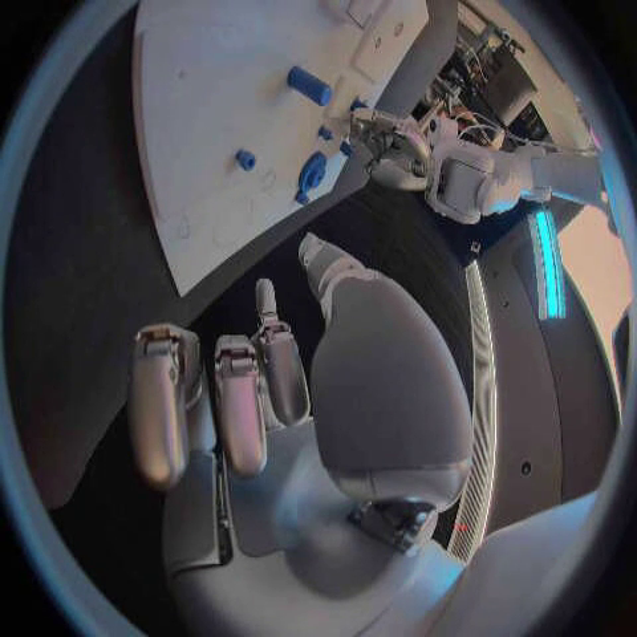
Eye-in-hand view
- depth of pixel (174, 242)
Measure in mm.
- 136 millimetres
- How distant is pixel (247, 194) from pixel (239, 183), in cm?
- 2.5 centimetres
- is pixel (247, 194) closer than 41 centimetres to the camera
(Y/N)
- Y
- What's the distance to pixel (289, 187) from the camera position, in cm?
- 25.2 centimetres
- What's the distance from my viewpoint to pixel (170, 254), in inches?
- 5.5 inches
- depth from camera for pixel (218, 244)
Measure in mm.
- 200 millimetres
